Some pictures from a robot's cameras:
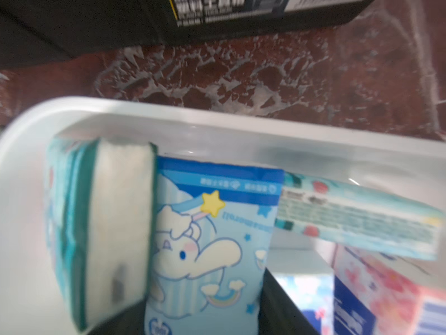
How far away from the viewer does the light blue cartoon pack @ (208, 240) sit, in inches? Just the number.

2.8

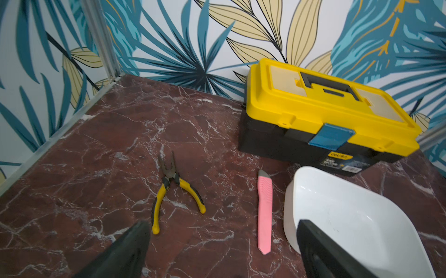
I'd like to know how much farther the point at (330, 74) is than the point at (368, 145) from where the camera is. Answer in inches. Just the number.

7.0

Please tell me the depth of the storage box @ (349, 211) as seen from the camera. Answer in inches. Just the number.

14.4

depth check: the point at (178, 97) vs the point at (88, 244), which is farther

point at (178, 97)

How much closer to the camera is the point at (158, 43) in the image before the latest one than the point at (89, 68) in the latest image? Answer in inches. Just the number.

13.5

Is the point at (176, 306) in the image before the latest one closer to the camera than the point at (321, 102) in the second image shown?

yes

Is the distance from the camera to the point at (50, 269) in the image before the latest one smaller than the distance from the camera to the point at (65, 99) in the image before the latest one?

no

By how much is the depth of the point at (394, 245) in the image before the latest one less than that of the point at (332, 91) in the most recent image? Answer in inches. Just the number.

9.6

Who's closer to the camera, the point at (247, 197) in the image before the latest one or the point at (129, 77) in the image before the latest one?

point at (247, 197) in the image before the latest one

